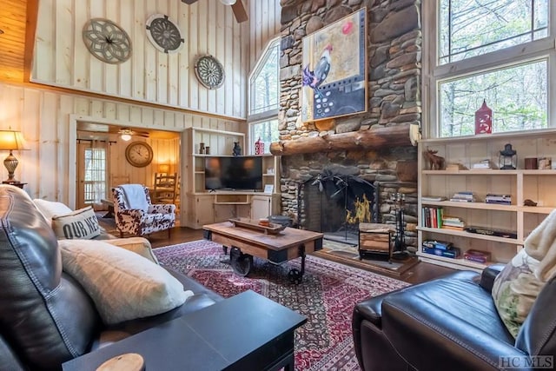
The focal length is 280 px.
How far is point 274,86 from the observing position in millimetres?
5977

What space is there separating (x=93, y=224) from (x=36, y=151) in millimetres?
2699

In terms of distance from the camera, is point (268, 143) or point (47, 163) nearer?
point (47, 163)

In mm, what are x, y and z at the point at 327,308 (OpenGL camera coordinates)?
(389, -978, -2189)

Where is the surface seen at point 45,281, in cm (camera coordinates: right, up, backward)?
(-63, -26, -75)

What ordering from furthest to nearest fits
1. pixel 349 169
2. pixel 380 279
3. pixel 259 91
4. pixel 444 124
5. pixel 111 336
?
pixel 259 91
pixel 349 169
pixel 444 124
pixel 380 279
pixel 111 336

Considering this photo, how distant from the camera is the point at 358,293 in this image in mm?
2479

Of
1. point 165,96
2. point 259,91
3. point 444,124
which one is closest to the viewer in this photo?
point 444,124

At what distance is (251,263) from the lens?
9.55 feet

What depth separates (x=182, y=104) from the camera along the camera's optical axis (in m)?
5.47

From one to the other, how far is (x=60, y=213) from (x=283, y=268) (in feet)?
7.16

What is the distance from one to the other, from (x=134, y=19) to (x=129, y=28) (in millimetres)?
196

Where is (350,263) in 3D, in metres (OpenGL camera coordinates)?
(0.86, -0.92, -3.26)

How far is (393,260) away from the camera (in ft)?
11.0

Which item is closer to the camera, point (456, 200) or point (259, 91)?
point (456, 200)

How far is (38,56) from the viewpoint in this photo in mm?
3965

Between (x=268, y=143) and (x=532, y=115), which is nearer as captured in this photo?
(x=532, y=115)

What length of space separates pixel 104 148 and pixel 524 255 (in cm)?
919

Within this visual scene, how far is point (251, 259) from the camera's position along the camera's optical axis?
2.91 metres

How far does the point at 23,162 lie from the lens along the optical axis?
4078mm

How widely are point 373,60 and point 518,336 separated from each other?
12.3 ft

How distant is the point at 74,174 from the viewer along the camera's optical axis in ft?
14.6

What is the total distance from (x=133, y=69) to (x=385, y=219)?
486 cm
